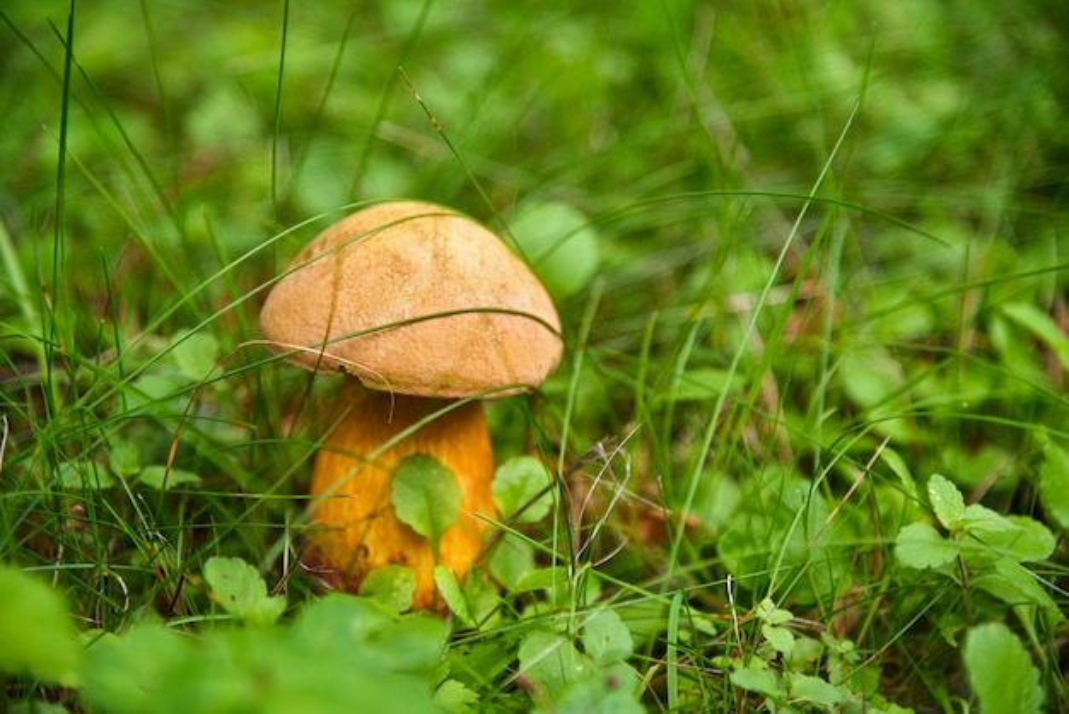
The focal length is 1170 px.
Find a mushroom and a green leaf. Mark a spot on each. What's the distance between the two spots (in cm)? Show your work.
Mushroom: pixel (407, 376), depth: about 22.2 cm
Green leaf: pixel (426, 496), depth: about 23.9 cm
Gap in the image plane: about 2.5 cm
Depth gap = 23.9 - 22.2 = 1.7 cm
Straight-line distance = sqrt(gap in the image plane^2 + depth gap^2) = sqrt(2.5^2 + 1.7^2) = 3.0 cm
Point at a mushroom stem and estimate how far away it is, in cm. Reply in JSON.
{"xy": [368, 487], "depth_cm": 25.2}
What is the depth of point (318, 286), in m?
0.23
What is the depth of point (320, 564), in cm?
25.0
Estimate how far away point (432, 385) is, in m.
0.22
